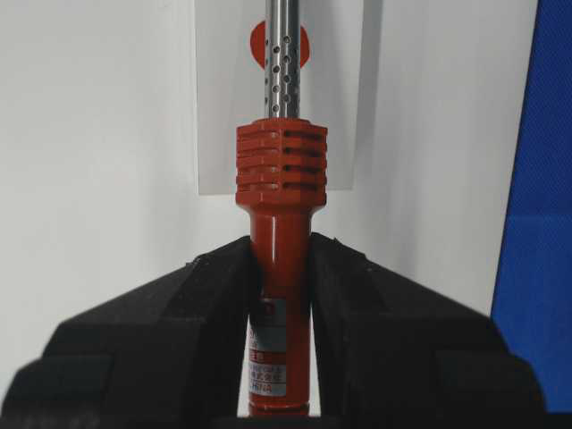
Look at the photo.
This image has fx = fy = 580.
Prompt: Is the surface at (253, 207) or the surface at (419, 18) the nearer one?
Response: surface at (253, 207)

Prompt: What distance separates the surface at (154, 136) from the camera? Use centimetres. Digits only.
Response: 20.6

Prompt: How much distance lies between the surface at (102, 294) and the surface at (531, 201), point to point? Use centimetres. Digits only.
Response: 18.6

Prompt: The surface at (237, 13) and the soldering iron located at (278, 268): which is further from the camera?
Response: surface at (237, 13)

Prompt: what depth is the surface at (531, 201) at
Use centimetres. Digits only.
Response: 25.8

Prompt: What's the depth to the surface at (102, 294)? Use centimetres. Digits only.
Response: 22.0

